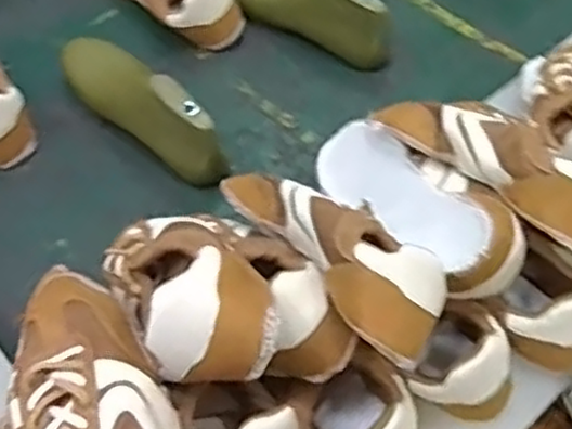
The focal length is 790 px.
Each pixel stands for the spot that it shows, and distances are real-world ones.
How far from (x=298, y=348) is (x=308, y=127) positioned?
38.5 centimetres

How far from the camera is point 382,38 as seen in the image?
2.908 feet

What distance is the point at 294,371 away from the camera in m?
0.54

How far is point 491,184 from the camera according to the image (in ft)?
2.01

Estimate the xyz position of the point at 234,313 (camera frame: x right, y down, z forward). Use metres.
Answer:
(-0.031, 0.060, 0.479)

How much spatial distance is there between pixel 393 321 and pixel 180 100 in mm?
366

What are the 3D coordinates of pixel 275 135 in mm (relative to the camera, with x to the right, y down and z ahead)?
(-11, -85, 855)

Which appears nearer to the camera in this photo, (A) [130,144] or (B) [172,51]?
(A) [130,144]

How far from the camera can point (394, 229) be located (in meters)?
0.61

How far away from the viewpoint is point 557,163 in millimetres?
567

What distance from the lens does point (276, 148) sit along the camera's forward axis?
0.85 metres

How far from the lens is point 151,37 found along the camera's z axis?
37.13 inches

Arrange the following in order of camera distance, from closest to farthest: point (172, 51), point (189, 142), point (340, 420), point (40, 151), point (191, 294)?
1. point (191, 294)
2. point (340, 420)
3. point (189, 142)
4. point (40, 151)
5. point (172, 51)

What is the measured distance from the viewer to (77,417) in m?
0.47

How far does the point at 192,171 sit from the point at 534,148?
13.37 inches

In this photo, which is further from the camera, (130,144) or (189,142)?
(130,144)

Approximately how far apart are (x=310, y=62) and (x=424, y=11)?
0.532 feet

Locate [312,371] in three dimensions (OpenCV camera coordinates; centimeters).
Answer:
(1.8, 10.7, 53.8)

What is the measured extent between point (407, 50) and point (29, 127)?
1.474 feet

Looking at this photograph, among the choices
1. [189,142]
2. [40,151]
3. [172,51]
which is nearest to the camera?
[189,142]

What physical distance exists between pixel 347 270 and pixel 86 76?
0.44 m

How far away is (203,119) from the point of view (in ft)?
2.50

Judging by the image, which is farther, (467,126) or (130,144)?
(130,144)
